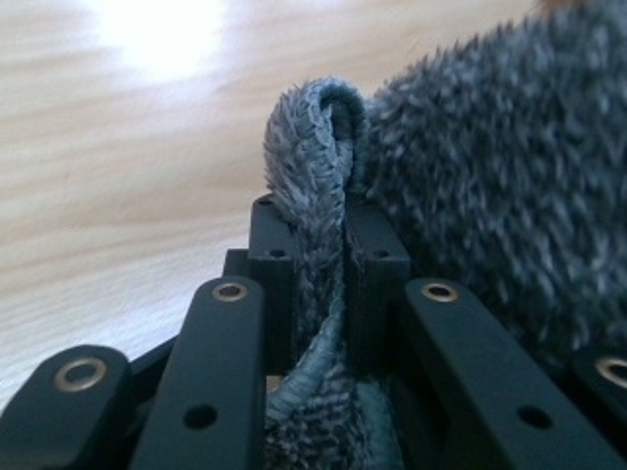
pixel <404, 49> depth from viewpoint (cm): 27.2
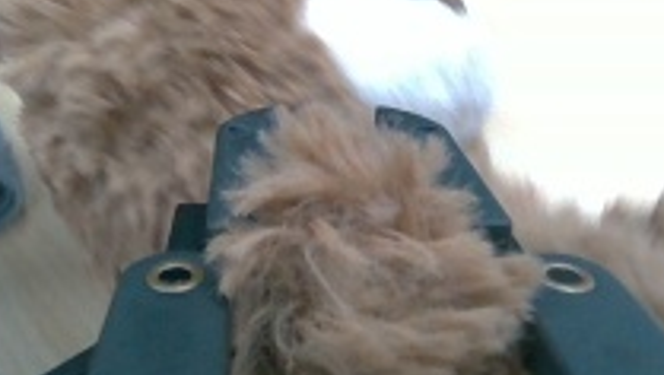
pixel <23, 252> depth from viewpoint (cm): 29.1
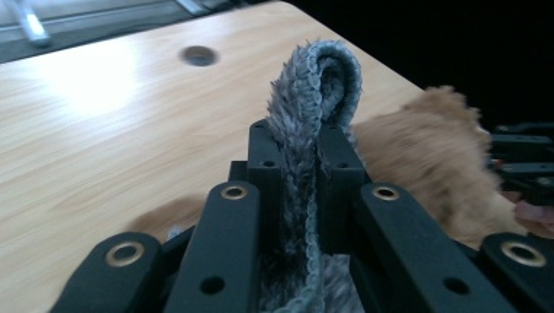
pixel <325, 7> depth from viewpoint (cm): 144.6
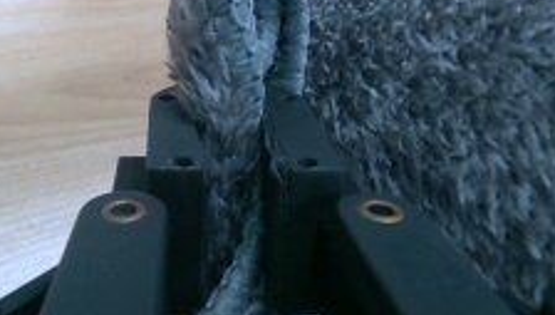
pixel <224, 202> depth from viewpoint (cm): 9.8
